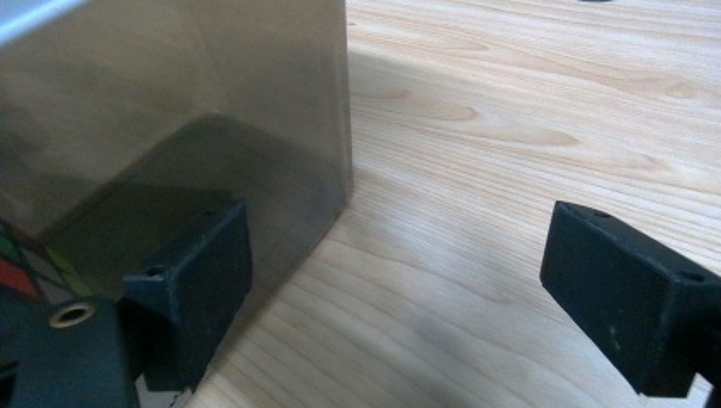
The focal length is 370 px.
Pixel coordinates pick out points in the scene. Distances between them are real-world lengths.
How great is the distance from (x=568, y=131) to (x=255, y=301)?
0.167 m

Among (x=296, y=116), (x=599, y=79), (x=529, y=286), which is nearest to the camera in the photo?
(x=296, y=116)

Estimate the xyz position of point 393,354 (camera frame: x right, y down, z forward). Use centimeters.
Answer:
(1.2, 5.3, 13.0)

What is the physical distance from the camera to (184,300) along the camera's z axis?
0.065 metres

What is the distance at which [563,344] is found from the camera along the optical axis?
0.413ft

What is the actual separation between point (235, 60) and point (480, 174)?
0.126 m

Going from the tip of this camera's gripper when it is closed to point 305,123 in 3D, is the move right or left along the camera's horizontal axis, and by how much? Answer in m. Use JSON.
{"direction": "left", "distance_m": 0.025}

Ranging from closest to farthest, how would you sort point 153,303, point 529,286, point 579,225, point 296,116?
point 153,303 → point 579,225 → point 296,116 → point 529,286

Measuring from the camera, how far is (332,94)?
0.119 meters

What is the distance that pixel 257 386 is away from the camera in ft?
0.423

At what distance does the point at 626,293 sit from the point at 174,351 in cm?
8.4

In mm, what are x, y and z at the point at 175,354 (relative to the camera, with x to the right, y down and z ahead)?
(-32, 26, 64)

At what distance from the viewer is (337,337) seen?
0.136m

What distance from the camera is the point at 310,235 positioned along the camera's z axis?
0.156 m

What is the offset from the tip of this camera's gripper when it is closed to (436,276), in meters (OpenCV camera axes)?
(0.021, 0.022, 0.034)

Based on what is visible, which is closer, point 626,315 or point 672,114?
point 626,315

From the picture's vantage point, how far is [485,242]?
0.152 metres

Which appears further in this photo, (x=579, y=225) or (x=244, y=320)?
(x=244, y=320)

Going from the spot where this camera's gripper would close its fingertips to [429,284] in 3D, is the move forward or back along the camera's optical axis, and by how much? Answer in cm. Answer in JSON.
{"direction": "forward", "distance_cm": 3.2}

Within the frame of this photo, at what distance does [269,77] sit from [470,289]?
104 millimetres

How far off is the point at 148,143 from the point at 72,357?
40mm

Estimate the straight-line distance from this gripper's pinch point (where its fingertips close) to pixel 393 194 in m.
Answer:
0.061

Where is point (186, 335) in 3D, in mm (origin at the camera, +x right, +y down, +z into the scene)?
(-31, 24, 66)

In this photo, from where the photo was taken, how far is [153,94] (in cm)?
7.0

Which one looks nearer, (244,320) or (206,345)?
(206,345)

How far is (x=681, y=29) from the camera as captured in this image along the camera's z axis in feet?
0.730

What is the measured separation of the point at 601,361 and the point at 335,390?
0.292 feet
